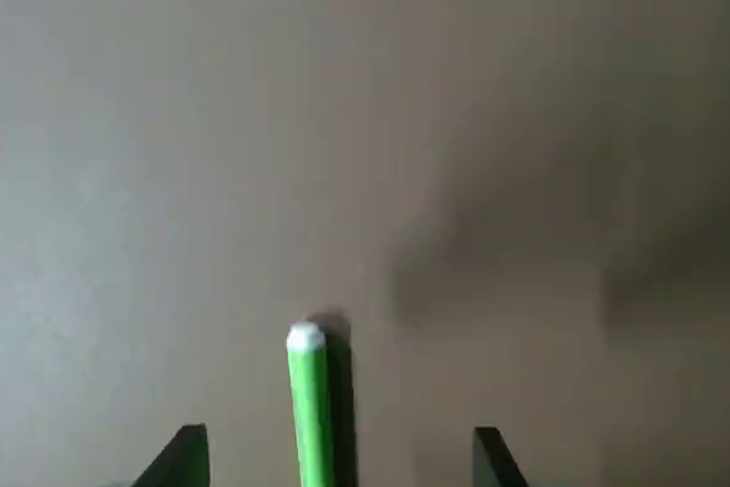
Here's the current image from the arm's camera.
<question>Figure out the distance from the fingertips to the light green marker at (307, 433). Give it in meters.</question>
<answer>0.050 m</answer>
